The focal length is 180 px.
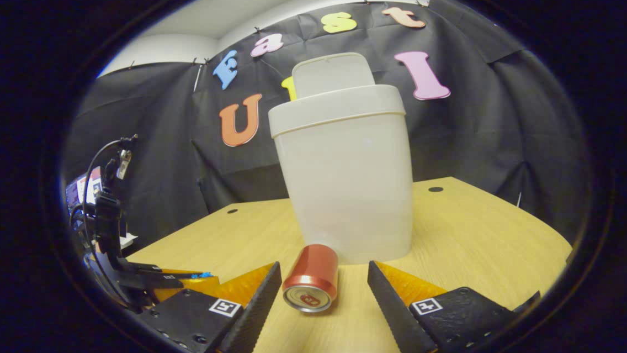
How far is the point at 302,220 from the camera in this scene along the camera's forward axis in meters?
0.28

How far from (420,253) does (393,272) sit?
7.66 inches

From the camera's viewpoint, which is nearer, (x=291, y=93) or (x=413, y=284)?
(x=413, y=284)

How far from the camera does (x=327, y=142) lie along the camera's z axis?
233 millimetres

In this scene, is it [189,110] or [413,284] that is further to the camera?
[189,110]

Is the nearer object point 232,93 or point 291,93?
point 291,93

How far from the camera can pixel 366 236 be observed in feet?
0.84

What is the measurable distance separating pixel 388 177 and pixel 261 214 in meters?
0.58

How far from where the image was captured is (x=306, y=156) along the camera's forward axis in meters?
0.25

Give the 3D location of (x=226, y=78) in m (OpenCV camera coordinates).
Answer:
(-0.599, -0.758, 0.907)

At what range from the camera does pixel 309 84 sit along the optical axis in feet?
1.29

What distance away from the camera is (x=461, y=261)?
0.17 meters

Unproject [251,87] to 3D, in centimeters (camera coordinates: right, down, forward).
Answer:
(-35.8, -58.3, 84.9)

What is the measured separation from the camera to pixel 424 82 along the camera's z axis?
527mm

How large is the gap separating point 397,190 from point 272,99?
824 millimetres

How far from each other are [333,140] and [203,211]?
1.17 metres

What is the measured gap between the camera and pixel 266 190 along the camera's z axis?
0.90m
